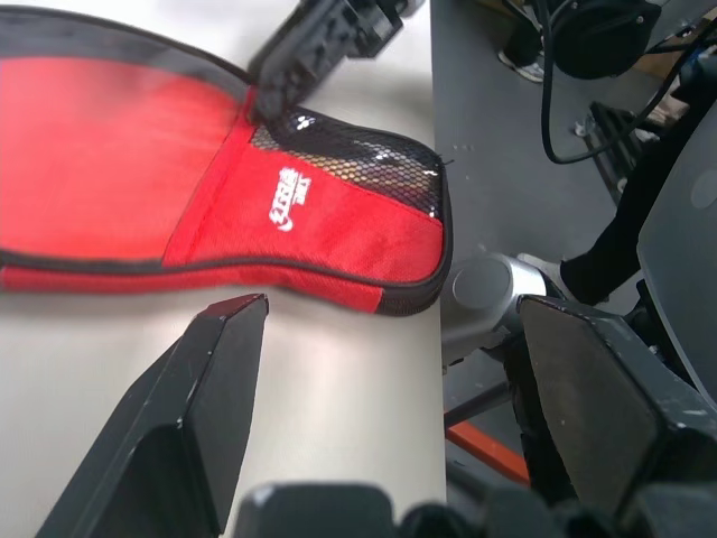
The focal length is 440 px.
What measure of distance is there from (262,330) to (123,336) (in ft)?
0.320

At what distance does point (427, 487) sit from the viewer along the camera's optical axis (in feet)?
0.567

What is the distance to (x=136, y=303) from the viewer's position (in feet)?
0.589

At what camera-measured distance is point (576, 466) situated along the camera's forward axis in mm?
78

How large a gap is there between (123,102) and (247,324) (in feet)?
0.602

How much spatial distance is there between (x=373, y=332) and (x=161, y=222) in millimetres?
105

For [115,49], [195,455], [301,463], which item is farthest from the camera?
[115,49]

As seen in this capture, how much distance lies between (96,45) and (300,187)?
131 millimetres

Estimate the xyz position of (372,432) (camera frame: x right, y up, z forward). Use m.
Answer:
(0.005, -0.066, 0.180)

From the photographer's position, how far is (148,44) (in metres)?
0.234

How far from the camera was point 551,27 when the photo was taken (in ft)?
0.904

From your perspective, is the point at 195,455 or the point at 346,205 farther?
the point at 346,205

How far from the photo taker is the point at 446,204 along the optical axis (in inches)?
9.59

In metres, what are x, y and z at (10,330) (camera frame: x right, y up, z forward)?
(-0.129, -0.022, 0.159)

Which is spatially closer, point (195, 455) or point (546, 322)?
point (195, 455)

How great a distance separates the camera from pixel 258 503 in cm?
5.1

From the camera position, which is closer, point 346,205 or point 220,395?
point 220,395

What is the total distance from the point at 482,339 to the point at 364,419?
283mm

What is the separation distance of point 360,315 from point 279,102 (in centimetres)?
12.0

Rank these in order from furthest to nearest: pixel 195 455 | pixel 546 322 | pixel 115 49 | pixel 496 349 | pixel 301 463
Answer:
pixel 496 349, pixel 115 49, pixel 301 463, pixel 546 322, pixel 195 455

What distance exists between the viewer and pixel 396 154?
0.833 ft

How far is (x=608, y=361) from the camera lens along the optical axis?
7.0 centimetres

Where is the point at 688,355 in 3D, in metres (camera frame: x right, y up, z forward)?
(0.211, -0.054, 0.279)
